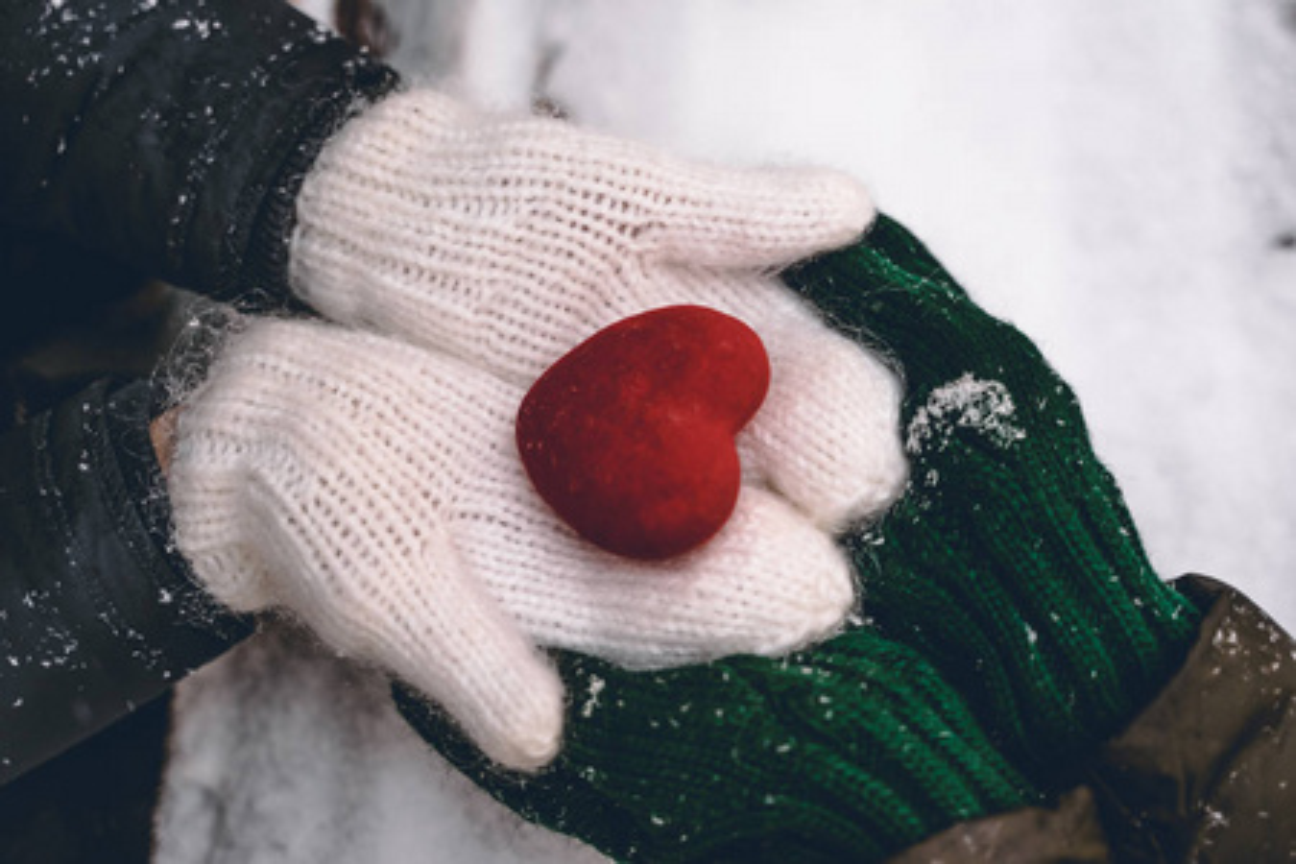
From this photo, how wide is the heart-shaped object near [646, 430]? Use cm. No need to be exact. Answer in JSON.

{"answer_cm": 8}

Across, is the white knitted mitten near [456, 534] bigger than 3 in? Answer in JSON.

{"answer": true}

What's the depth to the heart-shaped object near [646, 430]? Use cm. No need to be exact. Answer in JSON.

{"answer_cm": 52}

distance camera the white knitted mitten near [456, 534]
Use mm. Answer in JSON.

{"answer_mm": 555}

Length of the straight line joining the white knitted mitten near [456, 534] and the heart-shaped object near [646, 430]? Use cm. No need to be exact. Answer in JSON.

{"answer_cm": 8}

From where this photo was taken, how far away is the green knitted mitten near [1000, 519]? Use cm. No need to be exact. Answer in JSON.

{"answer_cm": 54}

